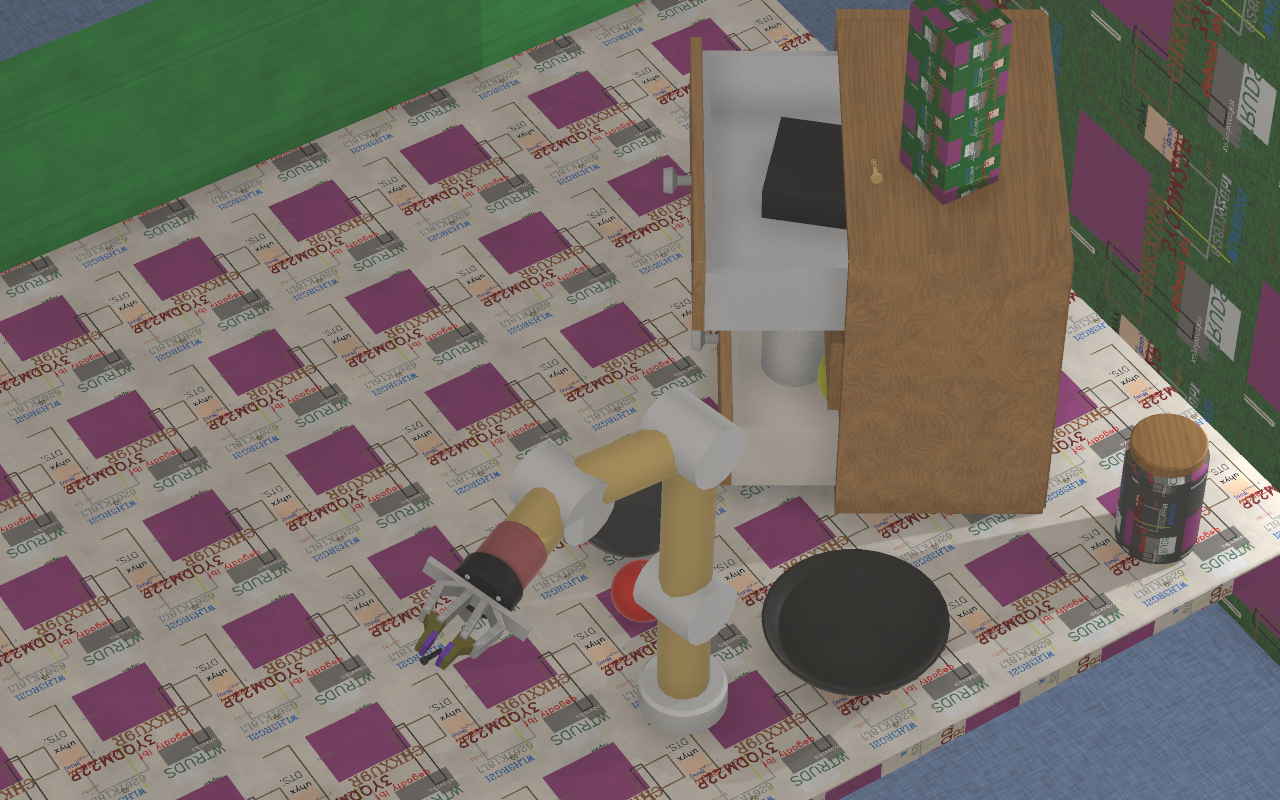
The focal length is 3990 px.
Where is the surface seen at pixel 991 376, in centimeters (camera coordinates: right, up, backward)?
(35.0, 2.3, -397.0)

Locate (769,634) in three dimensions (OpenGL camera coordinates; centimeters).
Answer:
(12.8, -23.2, -395.4)

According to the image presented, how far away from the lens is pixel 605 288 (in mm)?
4343

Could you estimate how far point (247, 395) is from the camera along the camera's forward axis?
4.231m

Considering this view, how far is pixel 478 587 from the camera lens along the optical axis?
11.718 ft

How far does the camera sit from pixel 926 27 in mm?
3802

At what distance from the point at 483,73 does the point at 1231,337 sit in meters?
0.924

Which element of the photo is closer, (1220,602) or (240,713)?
(240,713)

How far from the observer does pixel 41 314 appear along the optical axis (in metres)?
4.313

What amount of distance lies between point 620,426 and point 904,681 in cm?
47.7

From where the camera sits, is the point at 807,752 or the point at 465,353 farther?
the point at 465,353

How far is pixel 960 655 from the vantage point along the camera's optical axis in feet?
13.084

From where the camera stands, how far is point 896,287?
3880 mm

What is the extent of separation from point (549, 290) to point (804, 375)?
317mm

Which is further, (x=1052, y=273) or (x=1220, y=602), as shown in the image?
(x=1220, y=602)

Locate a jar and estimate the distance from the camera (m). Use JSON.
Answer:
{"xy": [1162, 489], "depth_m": 3.983}

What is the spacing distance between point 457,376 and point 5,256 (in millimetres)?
522

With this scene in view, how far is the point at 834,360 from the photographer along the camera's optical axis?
3.987 meters
